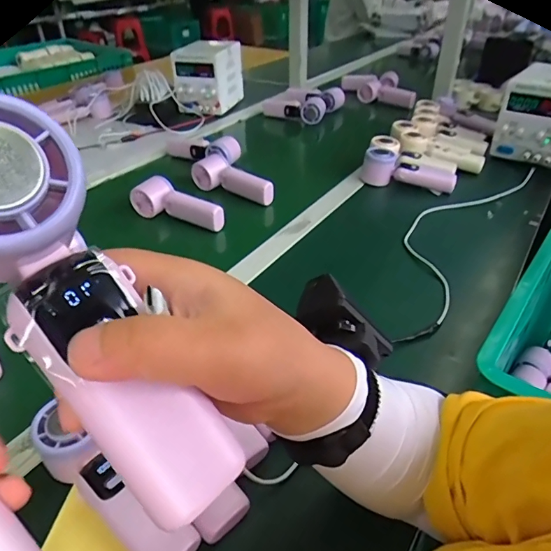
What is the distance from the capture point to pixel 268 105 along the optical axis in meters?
1.227

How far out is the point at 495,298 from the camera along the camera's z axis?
1.930 ft

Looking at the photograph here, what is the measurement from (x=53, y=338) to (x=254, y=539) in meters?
0.361

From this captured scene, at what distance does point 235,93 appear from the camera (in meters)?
1.301

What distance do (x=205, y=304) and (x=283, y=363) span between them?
41 mm

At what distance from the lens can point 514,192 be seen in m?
0.743

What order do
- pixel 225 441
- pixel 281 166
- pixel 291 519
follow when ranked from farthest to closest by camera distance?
pixel 281 166, pixel 291 519, pixel 225 441

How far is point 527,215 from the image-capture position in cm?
71.5

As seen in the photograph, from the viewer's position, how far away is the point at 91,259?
0.165 meters

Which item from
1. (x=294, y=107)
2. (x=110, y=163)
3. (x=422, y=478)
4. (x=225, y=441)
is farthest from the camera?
(x=294, y=107)

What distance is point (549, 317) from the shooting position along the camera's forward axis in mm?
805

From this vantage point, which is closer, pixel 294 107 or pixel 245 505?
pixel 245 505

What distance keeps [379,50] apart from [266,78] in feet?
4.300

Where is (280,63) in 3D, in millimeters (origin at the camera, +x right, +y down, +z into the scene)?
(15, -691, 1442)

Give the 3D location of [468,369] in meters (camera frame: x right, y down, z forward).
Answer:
(0.207, 0.101, 0.472)

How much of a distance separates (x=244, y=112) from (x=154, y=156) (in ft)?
1.372

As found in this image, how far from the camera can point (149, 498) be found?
16.2 cm

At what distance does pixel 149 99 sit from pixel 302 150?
1.414 ft

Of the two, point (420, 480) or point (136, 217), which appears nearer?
point (420, 480)

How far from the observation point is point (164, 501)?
164 millimetres

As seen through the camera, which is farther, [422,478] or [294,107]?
[294,107]

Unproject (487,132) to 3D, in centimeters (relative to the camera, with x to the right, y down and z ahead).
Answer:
(47.1, -31.9, 98.3)

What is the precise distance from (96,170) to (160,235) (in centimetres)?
28.1
